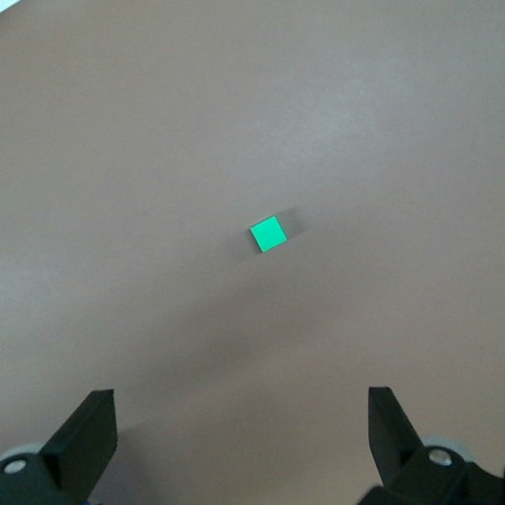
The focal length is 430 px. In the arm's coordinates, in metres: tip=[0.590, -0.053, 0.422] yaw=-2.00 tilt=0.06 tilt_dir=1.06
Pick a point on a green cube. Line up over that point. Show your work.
Green cube: at (269, 235)
Spot straight below the gripper: (277, 249)
Offset right in the image ≈ -0.008 m
Offset up in the image ≈ 0.022 m
Image right, in the arm's axes = (cos(yaw), sin(yaw)) = (cos(-2.00), sin(-2.00)) = (-0.416, -0.909)
Image up, in the arm's axes = (-sin(yaw), cos(yaw)) = (0.909, -0.416)
Move = offset right × image right + offset up × image up = -0.008 × (-0.416, -0.909) + 0.022 × (0.909, -0.416) = (0.023, -0.002) m
Goal = tip + move = (0.590, -0.053) + (0.023, -0.002) = (0.613, -0.055) m
Distance to move = √(0.023² + (-0.002)²) = 0.023 m
Already lined up (within 0.02 m)? 0.023 ≥ 0.02, so no
